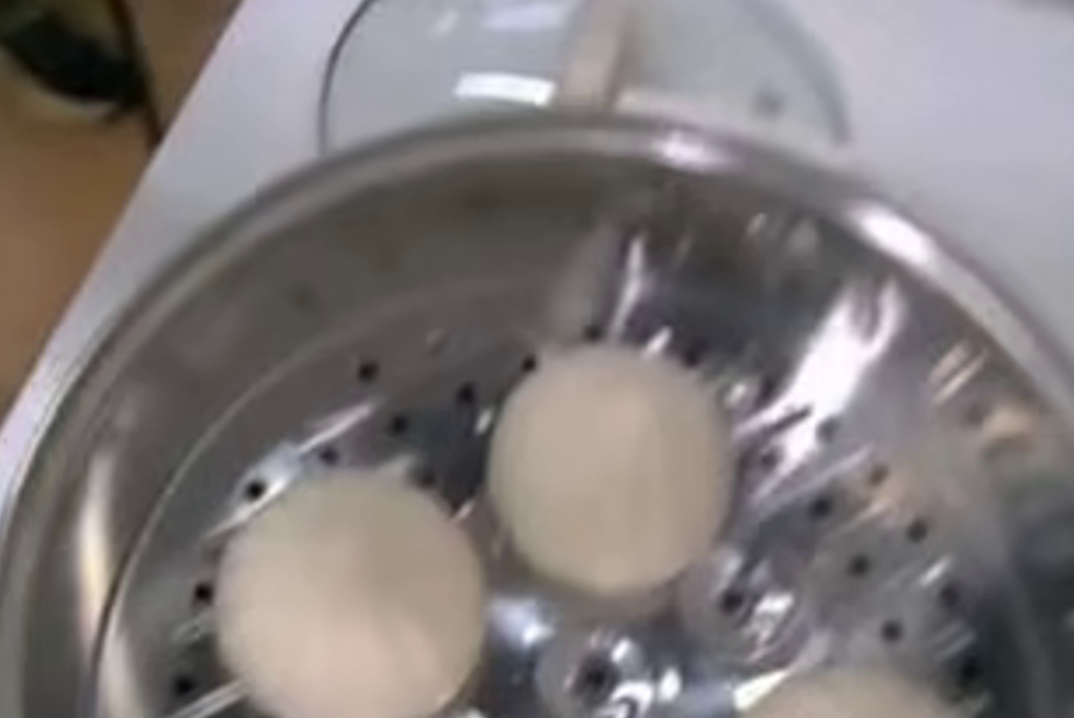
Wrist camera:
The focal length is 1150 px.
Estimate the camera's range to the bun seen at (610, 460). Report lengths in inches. about 13 in
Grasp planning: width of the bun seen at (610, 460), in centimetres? about 7 cm
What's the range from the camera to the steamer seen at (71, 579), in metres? about 0.30 m
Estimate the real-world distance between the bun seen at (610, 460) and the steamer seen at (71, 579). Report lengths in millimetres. about 146 mm
